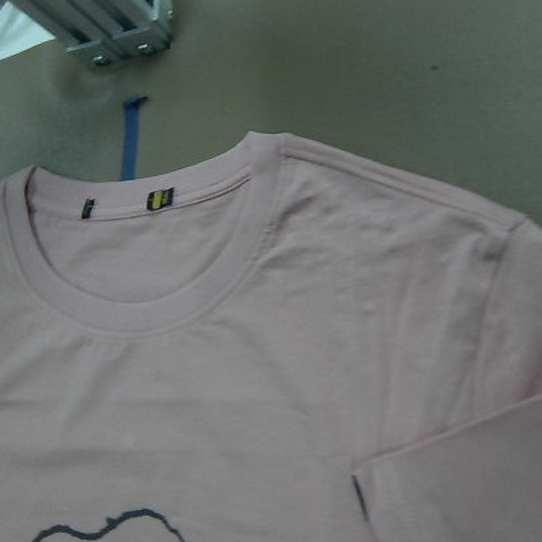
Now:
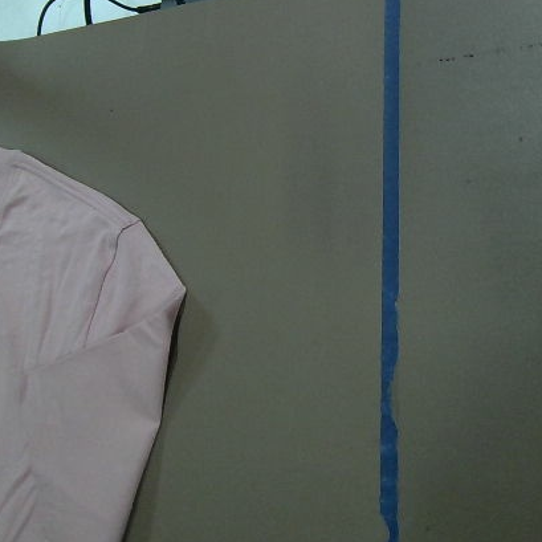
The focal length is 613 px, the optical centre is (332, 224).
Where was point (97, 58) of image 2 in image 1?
[393, 2]
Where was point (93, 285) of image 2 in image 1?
[463, 320]
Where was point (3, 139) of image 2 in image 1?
[255, 123]
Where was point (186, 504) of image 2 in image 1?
out of view
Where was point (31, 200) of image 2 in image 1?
[320, 202]
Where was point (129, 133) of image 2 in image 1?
[474, 95]
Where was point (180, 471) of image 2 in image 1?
out of view
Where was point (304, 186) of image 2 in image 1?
out of view
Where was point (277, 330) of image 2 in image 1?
out of view
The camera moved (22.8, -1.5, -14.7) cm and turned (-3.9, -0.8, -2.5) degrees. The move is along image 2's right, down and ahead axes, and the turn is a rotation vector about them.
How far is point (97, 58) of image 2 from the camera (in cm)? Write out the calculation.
Match in image 1: (393, 2)
Lens distortion: small
Without the rotation = (393, 2) rotated by (3.9, 0.8, 2.5) degrees = (414, -44)
Disparity in x = 414 - 97 = 317 px
Pixels from centre = 414 - 332 = 82 px
Depth = (focal length · move right - pixels from centre · move ahead) / disparity = (613 · 22.8 - 82 · (-14.7)) / 317 = (13976.4 - (-1205.4)) / 317 = 15181.8 / 317 = 47.9 cm
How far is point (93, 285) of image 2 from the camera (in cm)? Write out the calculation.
Match in image 1: (463, 320)
Lens distortion: small
Without the rotation = (463, 320) rotated by (3.9, 0.8, 2.5) degrees = (467, 284)
Disparity in x = 467 - 93 = 374 px
Pixels from centre = 467 - 332 = 135 px
Depth = (focal length · move right - pixels from centre · move ahead) / disparity = (613 · 22.8 - 135 · (-14.7)) / 374 = (13976.4 - (-1984.5)) / 374 = 15960.9 / 374 = 42.7 cm
